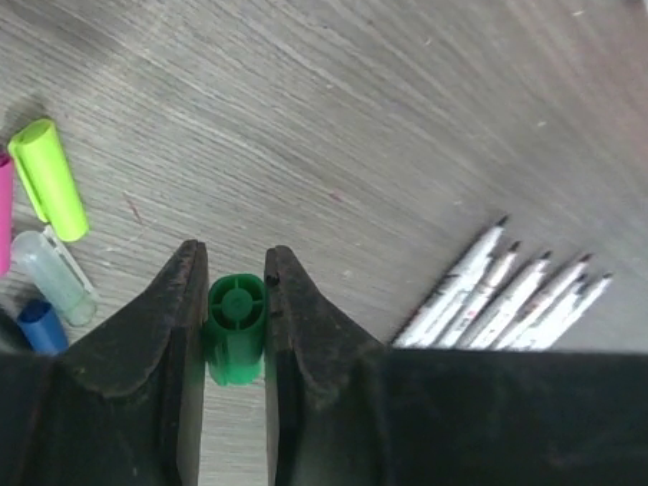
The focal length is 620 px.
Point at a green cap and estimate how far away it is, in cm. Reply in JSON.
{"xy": [234, 329], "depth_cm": 12.4}
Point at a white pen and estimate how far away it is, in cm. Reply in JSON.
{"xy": [462, 275], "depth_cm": 32.1}
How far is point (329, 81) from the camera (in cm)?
21.9
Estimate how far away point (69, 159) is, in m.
0.192
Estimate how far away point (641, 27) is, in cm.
27.9
